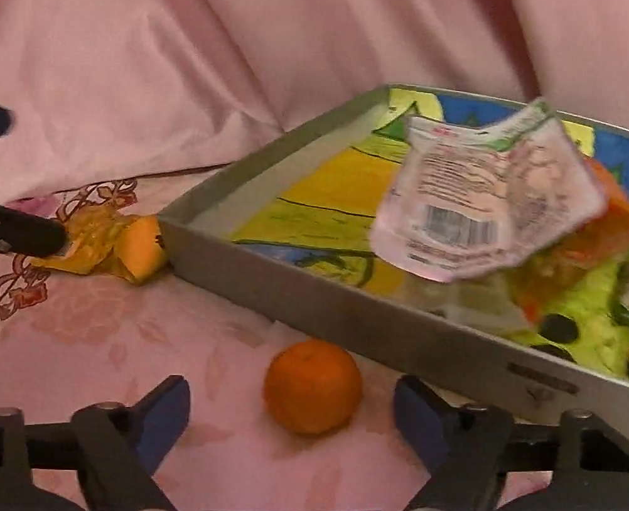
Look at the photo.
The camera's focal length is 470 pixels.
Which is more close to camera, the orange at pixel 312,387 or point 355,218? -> orange at pixel 312,387
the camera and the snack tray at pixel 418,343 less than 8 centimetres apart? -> Nope
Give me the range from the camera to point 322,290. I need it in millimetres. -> 168
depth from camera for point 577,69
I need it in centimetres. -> 29.0
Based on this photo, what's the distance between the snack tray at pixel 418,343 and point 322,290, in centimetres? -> 3.9
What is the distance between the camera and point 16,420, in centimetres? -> 7.4
